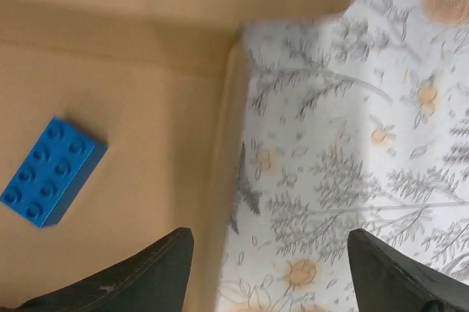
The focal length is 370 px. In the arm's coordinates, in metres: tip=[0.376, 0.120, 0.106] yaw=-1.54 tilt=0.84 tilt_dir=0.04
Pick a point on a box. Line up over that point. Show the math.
Box: pixel (117, 57)
Spot straight below the gripper: (273, 213)
Error right in the picture: about -0.101 m
Error up in the picture: about 0.103 m
Picture right, in the arm's axes = (cos(yaw), sin(yaw)) = (cos(-1.54), sin(-1.54)) = (0.031, -1.000)
Picture up, in the arm's axes = (-sin(yaw), cos(yaw)) = (1.000, 0.031)
Move = error right * picture right + error up * picture up = -0.101 * (0.031, -1.000) + 0.103 * (1.000, 0.031) = (0.100, 0.104) m
Goal = tip + move = (0.376, 0.120) + (0.100, 0.104) = (0.476, 0.224) m
Length of the move = sqrt(0.100^2 + 0.104^2) = 0.144 m
Lined up before the move (within 0.02 m)? 0.144 >= 0.02, so no
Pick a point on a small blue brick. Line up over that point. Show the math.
Small blue brick: pixel (66, 154)
Spot straight below the gripper: (273, 213)
Error right in the picture: about -0.128 m
Error up in the picture: about 0.039 m
Picture right, in the arm's axes = (cos(yaw), sin(yaw)) = (cos(-1.54), sin(-1.54)) = (0.031, -1.000)
Picture up, in the arm's axes = (-sin(yaw), cos(yaw)) = (1.000, 0.031)
Move = error right * picture right + error up * picture up = -0.128 * (0.031, -1.000) + 0.039 * (1.000, 0.031) = (0.035, 0.129) m
Goal = tip + move = (0.376, 0.120) + (0.035, 0.129) = (0.411, 0.249) m
Length of the move = sqrt(0.035^2 + 0.129^2) = 0.134 m
Lined up before the move (within 0.02 m)? 0.134 >= 0.02, so no
